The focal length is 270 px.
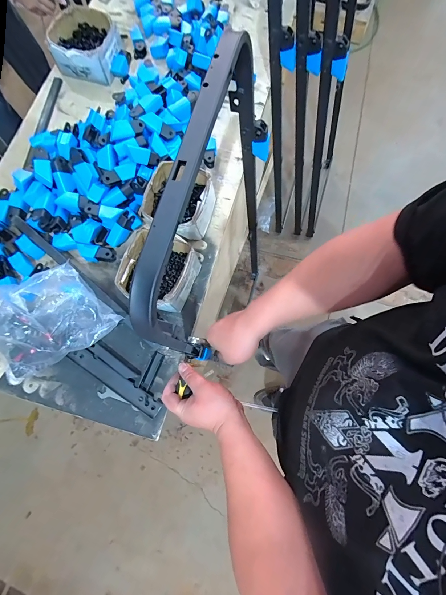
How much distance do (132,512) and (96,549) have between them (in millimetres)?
201

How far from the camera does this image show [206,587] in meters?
1.036

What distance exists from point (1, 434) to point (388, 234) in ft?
5.546

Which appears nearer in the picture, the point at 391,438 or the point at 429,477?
the point at 429,477

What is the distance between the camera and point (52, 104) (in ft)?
2.751

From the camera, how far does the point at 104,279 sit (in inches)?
25.48

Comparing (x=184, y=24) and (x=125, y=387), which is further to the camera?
(x=184, y=24)

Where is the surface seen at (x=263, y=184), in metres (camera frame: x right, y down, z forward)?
(0.241, -0.657, 1.621)

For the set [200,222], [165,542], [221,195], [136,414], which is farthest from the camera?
[165,542]

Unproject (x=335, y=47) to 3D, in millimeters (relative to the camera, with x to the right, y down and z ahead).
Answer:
(276, -613, 691)

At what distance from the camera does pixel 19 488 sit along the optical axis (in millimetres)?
1167

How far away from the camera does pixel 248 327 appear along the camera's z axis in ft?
1.312

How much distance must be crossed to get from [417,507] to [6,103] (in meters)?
2.190

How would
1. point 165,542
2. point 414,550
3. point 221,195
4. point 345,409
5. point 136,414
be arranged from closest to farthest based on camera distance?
point 414,550 → point 345,409 → point 136,414 → point 221,195 → point 165,542

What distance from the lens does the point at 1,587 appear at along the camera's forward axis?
42.56 inches

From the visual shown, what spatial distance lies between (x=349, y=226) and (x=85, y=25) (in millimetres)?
1482

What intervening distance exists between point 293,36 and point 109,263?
72.4 cm

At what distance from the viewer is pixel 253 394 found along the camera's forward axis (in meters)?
1.303

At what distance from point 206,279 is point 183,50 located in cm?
69.1

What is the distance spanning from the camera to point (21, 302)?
0.508 metres

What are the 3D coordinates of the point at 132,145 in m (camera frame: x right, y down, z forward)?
(-0.208, -0.346, 0.644)

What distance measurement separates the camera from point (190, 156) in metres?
0.347
